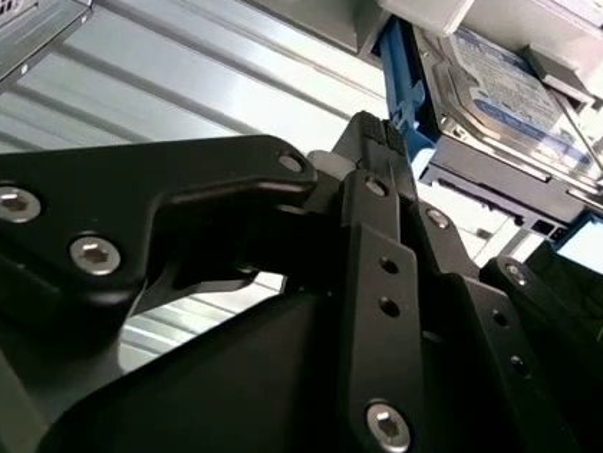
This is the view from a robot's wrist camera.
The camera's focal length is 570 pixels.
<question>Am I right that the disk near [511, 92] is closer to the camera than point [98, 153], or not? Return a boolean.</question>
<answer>False</answer>
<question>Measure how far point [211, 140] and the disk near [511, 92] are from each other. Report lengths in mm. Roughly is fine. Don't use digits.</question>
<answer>One hundred eighty-eight millimetres.</answer>
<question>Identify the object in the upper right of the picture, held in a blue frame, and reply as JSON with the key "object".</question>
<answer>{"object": "hard drive"}</answer>
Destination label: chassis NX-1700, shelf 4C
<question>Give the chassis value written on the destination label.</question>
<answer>The chassis on the label is NX-1700.</answer>
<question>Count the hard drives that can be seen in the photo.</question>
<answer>There is one hard drive in view.</answer>
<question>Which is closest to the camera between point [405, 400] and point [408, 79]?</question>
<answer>Point [405, 400].</answer>
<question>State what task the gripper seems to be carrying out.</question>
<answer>The gripper seems to be handling a computer drive in its caddy, perhaps to remove or install it.</answer>
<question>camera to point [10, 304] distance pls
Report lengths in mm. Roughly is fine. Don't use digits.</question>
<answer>Seventy-two millimetres.</answer>
